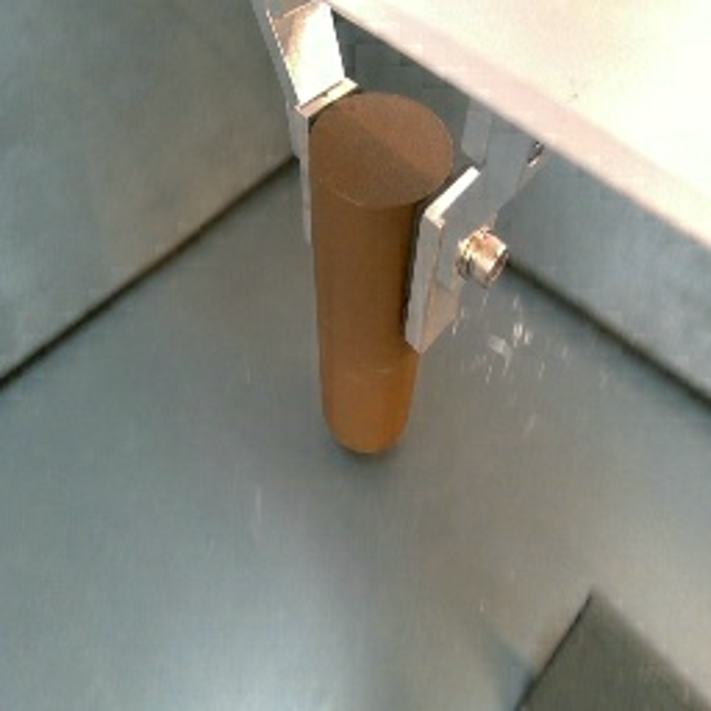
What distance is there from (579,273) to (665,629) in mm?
134

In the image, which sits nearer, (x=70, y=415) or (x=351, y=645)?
(x=351, y=645)

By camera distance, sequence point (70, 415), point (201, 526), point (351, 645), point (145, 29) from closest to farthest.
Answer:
1. point (351, 645)
2. point (201, 526)
3. point (70, 415)
4. point (145, 29)

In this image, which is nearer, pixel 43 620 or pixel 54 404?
pixel 43 620

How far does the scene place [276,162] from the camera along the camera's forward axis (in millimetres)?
304

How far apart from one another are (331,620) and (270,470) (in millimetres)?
58

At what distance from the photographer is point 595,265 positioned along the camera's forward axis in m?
0.234

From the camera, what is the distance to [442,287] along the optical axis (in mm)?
124

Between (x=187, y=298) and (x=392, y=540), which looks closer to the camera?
(x=392, y=540)

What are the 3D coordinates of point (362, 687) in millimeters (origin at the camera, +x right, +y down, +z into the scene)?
(6, 92, 162)

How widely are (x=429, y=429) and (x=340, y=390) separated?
2.50 inches

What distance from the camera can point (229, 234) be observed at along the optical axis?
282 millimetres

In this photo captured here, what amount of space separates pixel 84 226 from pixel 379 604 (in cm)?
21.6

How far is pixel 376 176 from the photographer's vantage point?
12.0 cm

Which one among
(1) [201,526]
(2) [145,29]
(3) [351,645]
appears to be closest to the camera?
(3) [351,645]

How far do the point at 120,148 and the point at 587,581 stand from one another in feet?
0.952

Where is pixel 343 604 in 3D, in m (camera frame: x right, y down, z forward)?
(-0.002, 0.075, 0.176)

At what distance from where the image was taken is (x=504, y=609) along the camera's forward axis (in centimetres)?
17.4

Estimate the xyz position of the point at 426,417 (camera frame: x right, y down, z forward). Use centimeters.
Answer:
(3.9, 2.2, 21.7)

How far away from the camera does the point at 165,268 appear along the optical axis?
26.9 centimetres

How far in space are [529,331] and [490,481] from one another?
0.252 ft

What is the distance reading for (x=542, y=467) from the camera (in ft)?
0.666

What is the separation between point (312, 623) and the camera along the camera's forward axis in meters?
0.173
